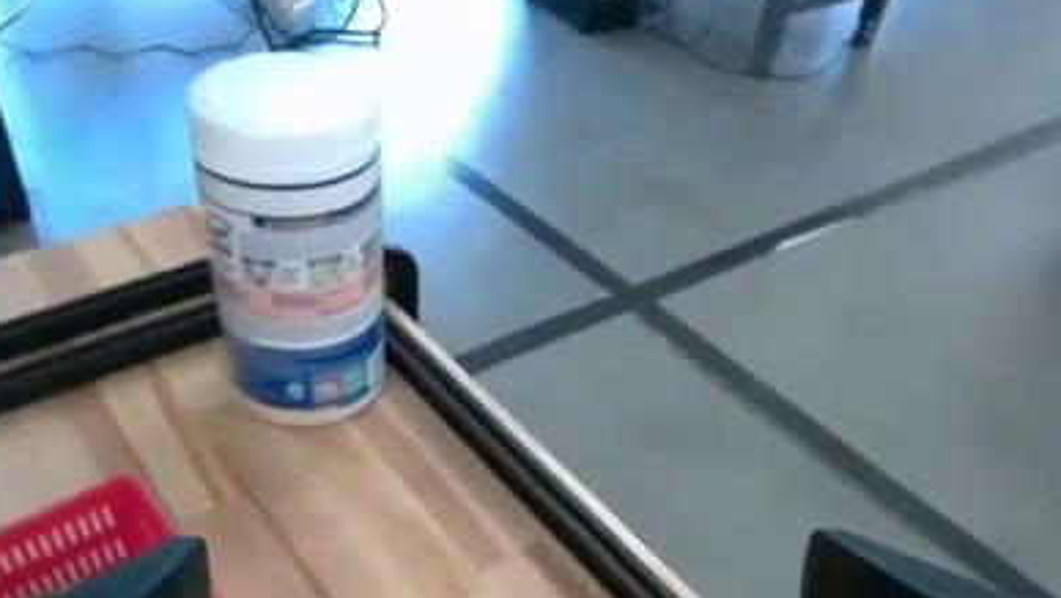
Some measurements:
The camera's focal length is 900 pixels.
| big white-lidded jar (x, y) | (289, 231) |
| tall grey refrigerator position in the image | Not found. |
